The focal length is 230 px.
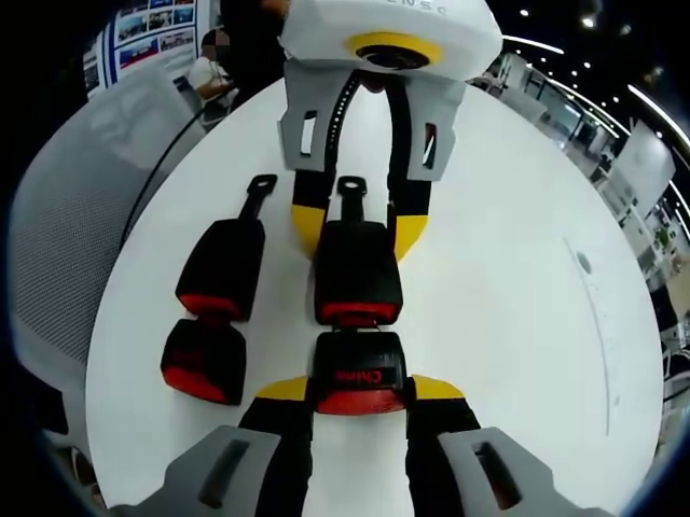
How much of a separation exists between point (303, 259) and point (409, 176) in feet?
0.33

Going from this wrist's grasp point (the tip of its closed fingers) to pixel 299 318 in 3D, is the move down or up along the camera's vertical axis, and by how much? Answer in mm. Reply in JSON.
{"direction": "up", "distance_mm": 27}

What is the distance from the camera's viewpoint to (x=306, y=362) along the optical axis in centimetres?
13.4

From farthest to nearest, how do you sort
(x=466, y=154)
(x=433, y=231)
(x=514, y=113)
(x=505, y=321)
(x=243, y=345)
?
1. (x=514, y=113)
2. (x=466, y=154)
3. (x=433, y=231)
4. (x=505, y=321)
5. (x=243, y=345)

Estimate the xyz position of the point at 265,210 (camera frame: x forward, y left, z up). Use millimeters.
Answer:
(200, 82, 53)

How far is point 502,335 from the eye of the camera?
0.500 feet

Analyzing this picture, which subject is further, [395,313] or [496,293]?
[496,293]

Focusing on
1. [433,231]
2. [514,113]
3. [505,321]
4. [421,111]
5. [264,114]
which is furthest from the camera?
[514,113]

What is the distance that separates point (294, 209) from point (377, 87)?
10.0 cm

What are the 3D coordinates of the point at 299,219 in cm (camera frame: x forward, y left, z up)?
(14.2, 3.4, 3.1)

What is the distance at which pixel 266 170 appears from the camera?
0.772 ft

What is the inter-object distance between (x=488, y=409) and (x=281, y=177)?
0.952 feet

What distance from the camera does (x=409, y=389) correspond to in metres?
0.10

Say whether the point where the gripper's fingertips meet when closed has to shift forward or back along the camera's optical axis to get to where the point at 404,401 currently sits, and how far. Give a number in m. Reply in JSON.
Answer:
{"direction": "back", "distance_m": 0.026}

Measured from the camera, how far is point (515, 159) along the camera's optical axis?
0.35 metres

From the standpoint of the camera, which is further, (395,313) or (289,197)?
(289,197)

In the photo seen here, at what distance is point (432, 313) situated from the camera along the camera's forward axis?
0.16 meters

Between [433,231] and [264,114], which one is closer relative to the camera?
[433,231]

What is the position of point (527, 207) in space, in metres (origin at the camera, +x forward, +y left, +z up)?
(0.257, -0.260, 0.088)

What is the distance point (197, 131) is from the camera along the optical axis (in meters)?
0.28

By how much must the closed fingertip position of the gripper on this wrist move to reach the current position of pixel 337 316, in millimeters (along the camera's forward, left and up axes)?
(9, 13, 32)

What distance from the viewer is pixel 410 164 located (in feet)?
0.40

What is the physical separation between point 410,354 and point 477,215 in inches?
6.90

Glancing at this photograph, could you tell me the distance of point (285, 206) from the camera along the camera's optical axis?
0.20m

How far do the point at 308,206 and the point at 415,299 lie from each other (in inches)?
3.96

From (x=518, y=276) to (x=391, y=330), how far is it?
148mm

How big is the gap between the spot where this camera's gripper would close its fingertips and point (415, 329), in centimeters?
5.2
